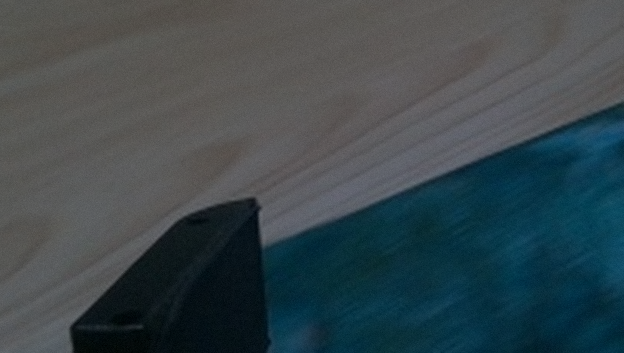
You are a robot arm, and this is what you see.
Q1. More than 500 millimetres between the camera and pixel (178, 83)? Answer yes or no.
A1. no

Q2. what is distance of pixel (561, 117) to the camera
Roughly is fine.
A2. roughly 191 millimetres

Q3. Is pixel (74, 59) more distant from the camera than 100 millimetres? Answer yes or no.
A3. yes

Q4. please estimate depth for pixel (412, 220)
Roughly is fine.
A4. roughly 142 millimetres

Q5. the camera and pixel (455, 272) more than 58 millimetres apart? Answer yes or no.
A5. yes

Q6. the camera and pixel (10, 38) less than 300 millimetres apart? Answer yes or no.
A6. yes

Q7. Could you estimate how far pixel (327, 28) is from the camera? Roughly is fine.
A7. roughly 210 millimetres

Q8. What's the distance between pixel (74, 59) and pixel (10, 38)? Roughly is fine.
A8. roughly 20 millimetres

